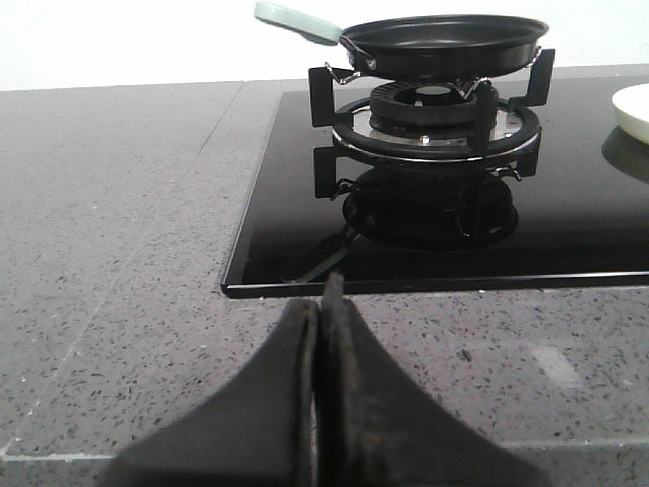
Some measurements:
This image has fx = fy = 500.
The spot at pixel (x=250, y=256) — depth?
28 centimeters
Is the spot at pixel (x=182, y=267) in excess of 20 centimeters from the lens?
yes
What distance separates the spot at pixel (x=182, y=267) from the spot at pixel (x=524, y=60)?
29 centimeters
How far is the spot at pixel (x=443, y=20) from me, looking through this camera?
49 centimeters
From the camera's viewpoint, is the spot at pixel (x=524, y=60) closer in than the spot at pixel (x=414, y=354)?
no
